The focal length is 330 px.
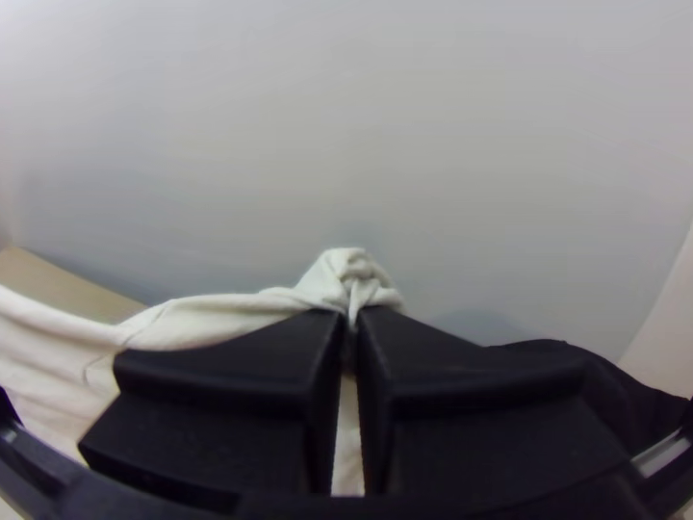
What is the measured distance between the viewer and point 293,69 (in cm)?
33.3

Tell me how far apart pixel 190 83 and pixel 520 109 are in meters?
0.419

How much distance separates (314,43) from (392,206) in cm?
22.2

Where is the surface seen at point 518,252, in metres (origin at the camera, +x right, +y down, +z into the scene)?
(0.247, -0.005, 0.432)

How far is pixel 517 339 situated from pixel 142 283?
0.662 m

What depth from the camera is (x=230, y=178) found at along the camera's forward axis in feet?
1.341

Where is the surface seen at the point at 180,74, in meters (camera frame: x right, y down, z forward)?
(-0.219, -0.233, 0.339)

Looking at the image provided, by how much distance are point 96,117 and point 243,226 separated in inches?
12.05

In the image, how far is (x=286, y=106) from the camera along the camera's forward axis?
356 mm

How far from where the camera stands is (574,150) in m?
0.349

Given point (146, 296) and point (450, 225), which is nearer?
point (450, 225)

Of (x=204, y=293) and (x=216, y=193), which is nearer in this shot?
(x=216, y=193)

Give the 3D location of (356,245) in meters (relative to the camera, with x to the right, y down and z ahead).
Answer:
(0.013, -0.020, 0.443)

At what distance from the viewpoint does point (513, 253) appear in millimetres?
433

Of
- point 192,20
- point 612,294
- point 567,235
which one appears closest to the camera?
point 192,20

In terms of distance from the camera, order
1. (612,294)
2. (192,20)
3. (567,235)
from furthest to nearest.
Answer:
(612,294)
(567,235)
(192,20)

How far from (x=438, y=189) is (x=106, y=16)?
551 millimetres

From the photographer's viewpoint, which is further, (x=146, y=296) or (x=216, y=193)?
(x=146, y=296)

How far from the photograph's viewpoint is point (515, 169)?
1.221ft

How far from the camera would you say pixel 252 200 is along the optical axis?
0.422 metres

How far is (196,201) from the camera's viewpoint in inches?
16.88

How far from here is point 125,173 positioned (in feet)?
1.356

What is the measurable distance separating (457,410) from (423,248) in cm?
41.0
